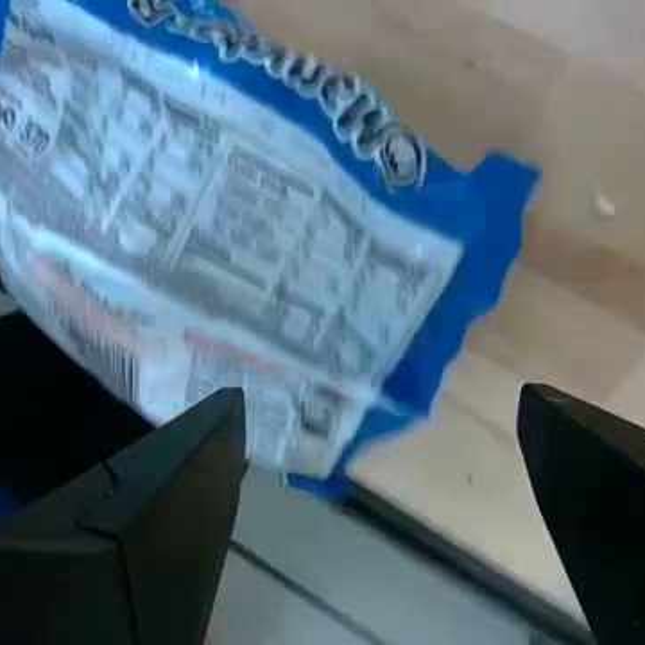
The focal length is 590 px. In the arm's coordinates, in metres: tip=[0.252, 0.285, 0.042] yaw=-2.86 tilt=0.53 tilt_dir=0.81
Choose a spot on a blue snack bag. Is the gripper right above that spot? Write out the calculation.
Blue snack bag: at (253, 248)
Spot straight below the gripper: (434, 351)
Error right in the picture ≈ -0.036 m
Error up in the picture ≈ 0.022 m
Picture right, in the arm's axes = (cos(yaw), sin(yaw)) = (cos(-2.86), sin(-2.86)) = (-0.961, -0.278)
Picture up, in the arm's axes = (-sin(yaw), cos(yaw)) = (0.278, -0.961)
Move = error right * picture right + error up * picture up = -0.036 * (-0.961, -0.278) + 0.022 * (0.278, -0.961) = (0.041, -0.011) m
New position = tip + move = (0.252, 0.285) + (0.041, -0.011) = (0.293, 0.274) m
Distance to move = sqrt(0.041^2 + (-0.011)^2) = 0.042 m
Lined up (within 0.02 m)? 0.042 >= 0.02, so no
